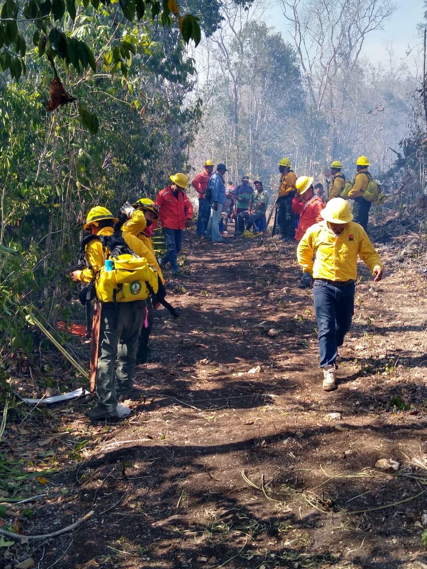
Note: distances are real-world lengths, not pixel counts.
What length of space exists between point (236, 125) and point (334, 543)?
33.8 m

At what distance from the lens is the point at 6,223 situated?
5.23m

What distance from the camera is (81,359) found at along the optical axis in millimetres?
6453

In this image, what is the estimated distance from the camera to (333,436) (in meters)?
4.38

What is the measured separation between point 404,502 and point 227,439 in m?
1.50

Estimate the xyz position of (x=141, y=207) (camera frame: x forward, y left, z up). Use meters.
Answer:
(6.54, 0.83, 0.89)

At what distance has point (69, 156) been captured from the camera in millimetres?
6000

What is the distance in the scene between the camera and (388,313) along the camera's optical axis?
855 cm

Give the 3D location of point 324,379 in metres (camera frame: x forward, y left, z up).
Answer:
(5.64, -1.11, -0.94)

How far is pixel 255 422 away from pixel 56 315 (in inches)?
105

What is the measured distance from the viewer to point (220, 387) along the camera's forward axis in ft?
19.3

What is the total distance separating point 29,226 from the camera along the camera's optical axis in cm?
600

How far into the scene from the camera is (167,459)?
4285 mm

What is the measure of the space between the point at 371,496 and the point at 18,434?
2992 millimetres

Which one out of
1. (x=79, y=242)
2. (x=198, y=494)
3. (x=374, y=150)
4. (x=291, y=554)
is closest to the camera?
(x=291, y=554)

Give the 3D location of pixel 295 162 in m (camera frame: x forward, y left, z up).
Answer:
(47.00, -6.80, 10.15)

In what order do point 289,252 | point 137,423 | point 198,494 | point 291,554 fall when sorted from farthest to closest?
1. point 289,252
2. point 137,423
3. point 198,494
4. point 291,554

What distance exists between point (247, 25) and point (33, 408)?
3699cm

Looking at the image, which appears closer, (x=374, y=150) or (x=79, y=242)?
(x=79, y=242)

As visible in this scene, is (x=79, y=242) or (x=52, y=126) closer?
(x=52, y=126)

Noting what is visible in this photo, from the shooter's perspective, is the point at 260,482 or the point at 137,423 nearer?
the point at 260,482

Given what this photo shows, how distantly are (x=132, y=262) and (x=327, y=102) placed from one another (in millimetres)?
53885

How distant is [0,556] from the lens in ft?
11.0
